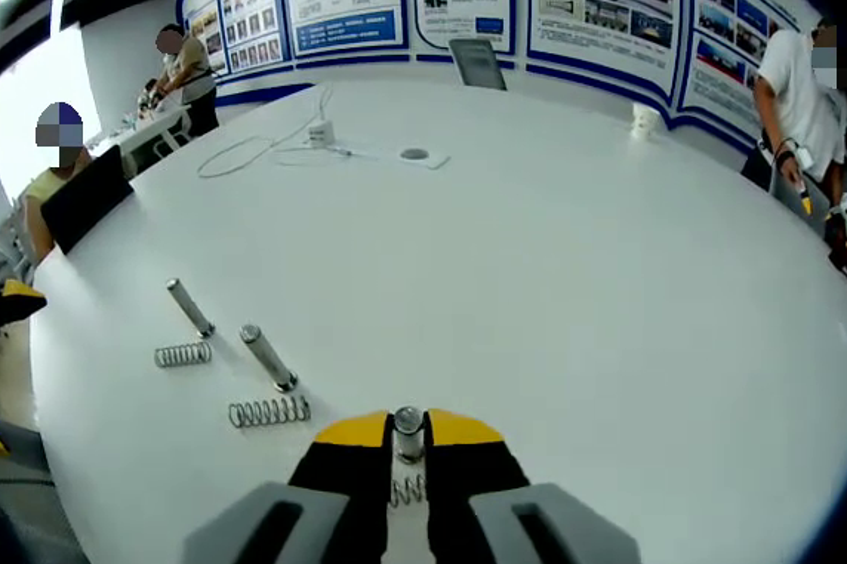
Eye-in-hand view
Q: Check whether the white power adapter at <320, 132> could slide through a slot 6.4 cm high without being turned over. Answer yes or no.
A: yes
